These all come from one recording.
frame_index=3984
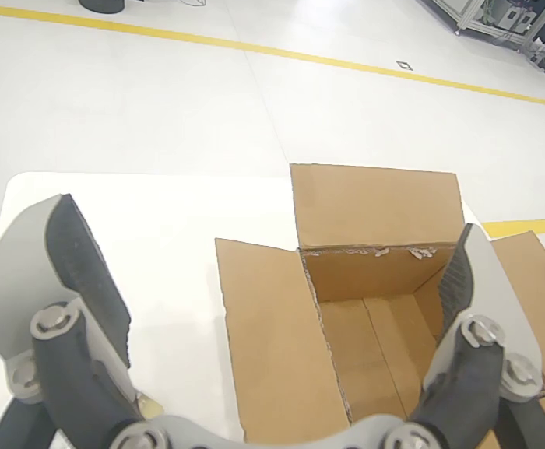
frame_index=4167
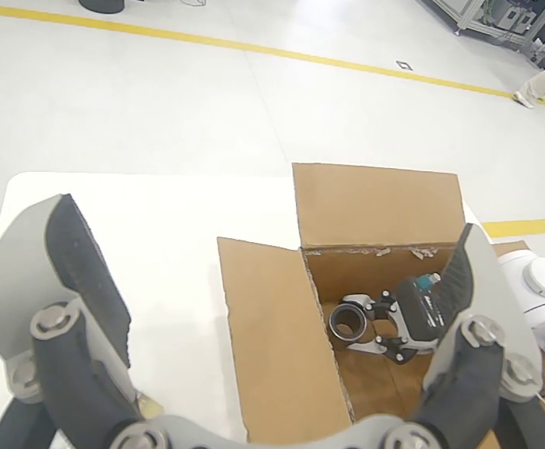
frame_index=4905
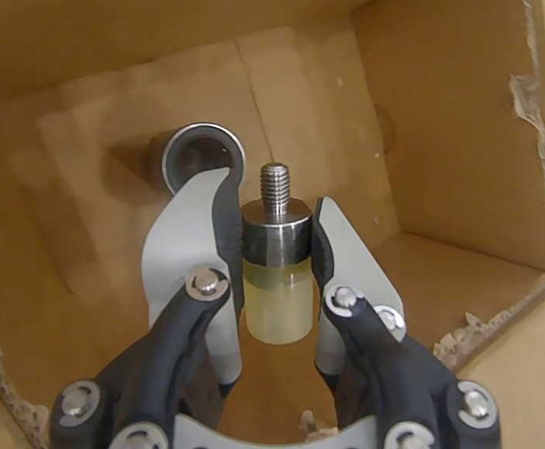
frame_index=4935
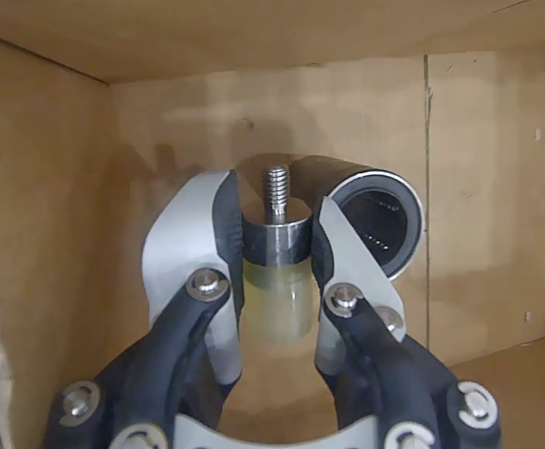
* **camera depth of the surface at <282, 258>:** 0.12 meters
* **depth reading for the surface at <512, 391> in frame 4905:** 0.22 meters
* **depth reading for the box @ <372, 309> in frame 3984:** 0.64 meters
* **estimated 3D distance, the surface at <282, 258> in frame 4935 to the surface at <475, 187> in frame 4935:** 0.19 meters
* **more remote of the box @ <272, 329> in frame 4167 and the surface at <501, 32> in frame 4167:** The surface at <501, 32> in frame 4167
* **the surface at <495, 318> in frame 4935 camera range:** 0.28 meters
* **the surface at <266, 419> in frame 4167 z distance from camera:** 0.32 meters
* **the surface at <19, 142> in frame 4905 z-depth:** 0.23 meters
